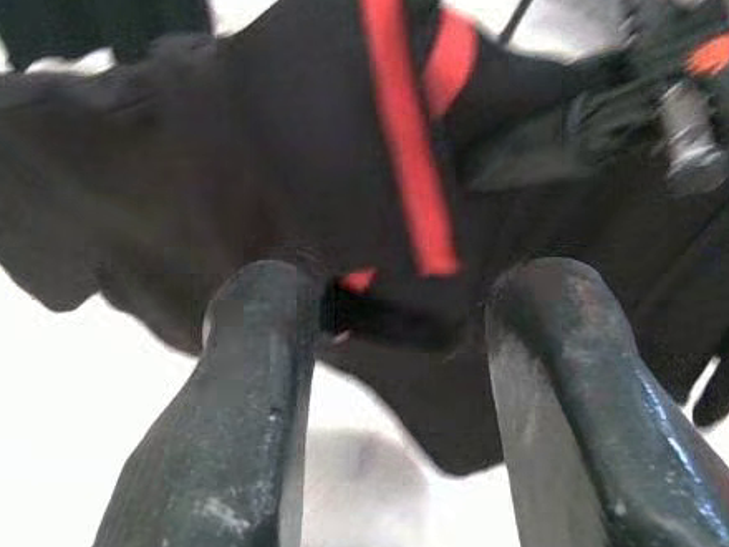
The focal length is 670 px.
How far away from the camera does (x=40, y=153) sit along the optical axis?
0.282 m

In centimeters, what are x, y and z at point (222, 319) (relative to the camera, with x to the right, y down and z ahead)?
(-1.7, 0.5, 7.8)

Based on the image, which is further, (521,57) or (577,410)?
(521,57)

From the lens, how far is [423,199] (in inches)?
10.01

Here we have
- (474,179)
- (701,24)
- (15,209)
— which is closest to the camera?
(701,24)

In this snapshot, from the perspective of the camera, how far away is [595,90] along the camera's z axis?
9.03 inches

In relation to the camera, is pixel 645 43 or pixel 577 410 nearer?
pixel 577 410

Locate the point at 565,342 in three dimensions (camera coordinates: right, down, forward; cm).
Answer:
(2.3, 0.8, 7.5)

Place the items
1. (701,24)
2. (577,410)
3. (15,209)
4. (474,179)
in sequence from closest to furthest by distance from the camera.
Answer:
(577,410), (701,24), (474,179), (15,209)

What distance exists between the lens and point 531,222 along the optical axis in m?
0.264

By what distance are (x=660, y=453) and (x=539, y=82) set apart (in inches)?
7.73

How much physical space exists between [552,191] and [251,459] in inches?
8.68

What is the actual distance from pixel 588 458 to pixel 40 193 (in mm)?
301

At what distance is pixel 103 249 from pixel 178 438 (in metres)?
0.296

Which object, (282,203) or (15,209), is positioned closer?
(282,203)

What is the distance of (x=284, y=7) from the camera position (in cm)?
23.1

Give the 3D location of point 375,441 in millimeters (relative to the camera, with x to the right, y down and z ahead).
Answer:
(13, 218, 861)

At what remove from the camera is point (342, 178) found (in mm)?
253

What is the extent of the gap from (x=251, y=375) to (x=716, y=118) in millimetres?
196

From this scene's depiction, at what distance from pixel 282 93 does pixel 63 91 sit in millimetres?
97

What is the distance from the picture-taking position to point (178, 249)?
12.09 inches

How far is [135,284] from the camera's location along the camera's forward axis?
0.348 m

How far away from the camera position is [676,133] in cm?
21.3
